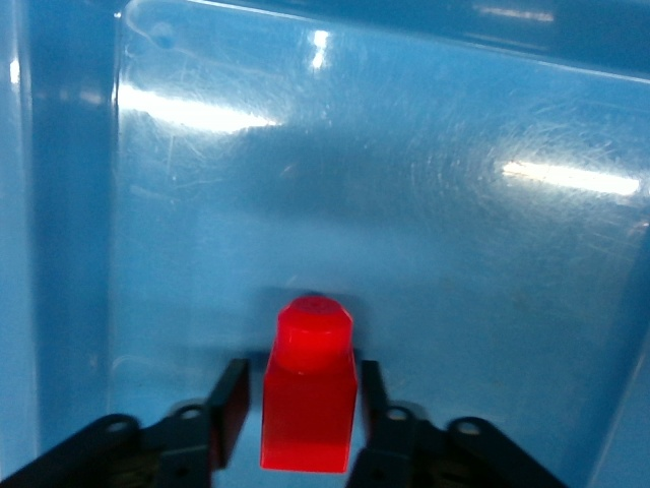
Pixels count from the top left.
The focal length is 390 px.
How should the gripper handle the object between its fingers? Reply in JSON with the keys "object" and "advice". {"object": "red block", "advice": "Close both fingers evenly on its sides, then lift it straight up."}
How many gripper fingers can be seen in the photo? Two gripper fingers can be seen.
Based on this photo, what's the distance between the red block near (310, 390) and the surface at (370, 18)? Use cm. A straight line from the red block near (310, 390) to the surface at (370, 18) would be 12.4 centimeters long.
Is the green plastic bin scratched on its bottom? Yes, but the bin is blue.
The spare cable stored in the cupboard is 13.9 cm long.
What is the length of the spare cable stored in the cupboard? The spare cable is 13.9 cm long.
